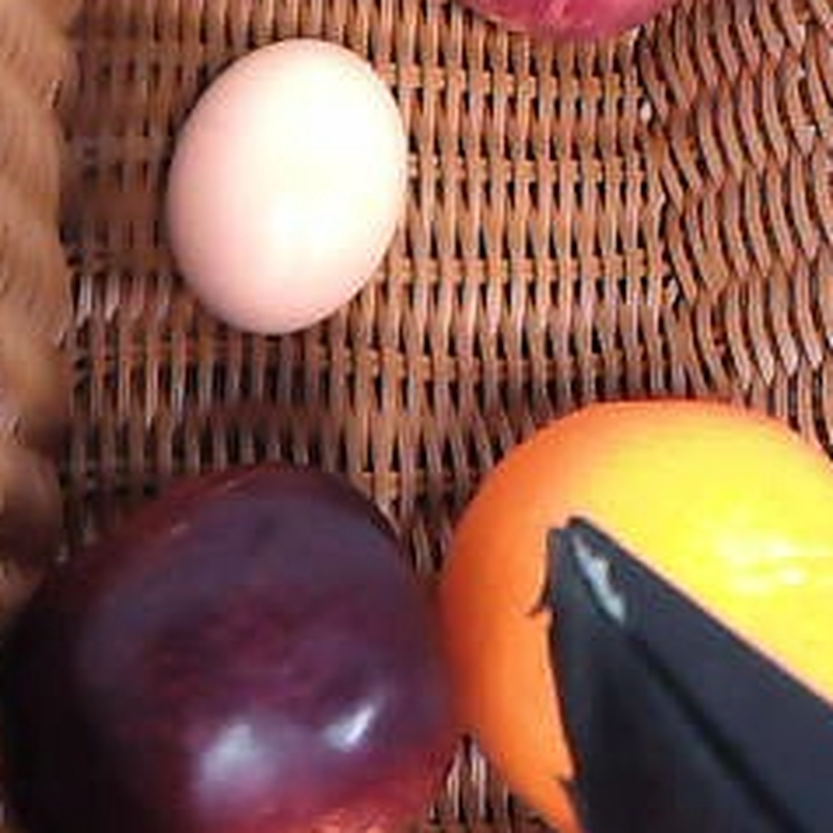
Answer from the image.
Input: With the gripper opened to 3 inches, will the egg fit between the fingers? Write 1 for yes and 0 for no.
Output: 1
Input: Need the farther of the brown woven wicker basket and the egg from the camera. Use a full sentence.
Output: Checking the brown woven wicker basket against the egg, the farther from the camera turns out to be the brown woven wicker basket.
